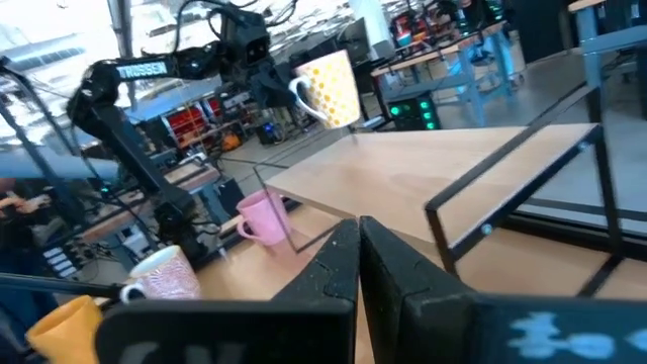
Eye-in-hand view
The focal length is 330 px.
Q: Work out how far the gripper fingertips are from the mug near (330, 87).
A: 427 millimetres
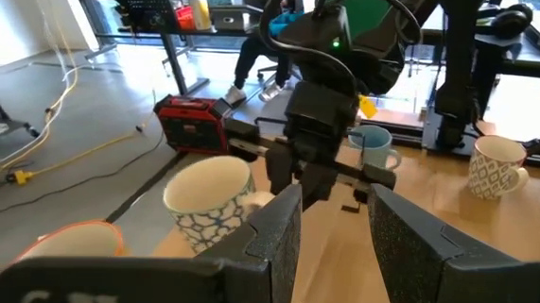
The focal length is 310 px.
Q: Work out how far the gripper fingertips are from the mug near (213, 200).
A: 239 millimetres
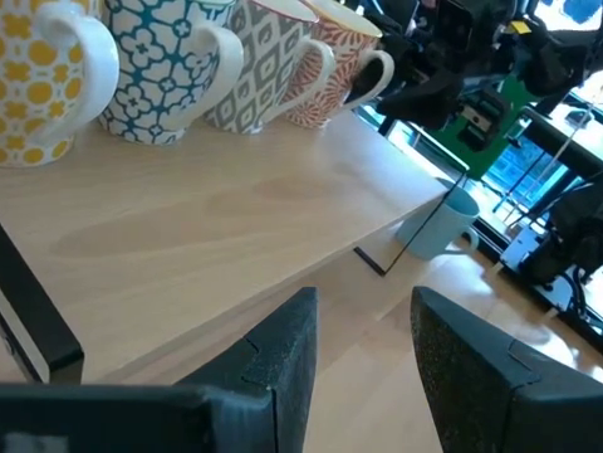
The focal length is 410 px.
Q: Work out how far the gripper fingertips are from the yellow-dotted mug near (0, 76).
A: 190 millimetres
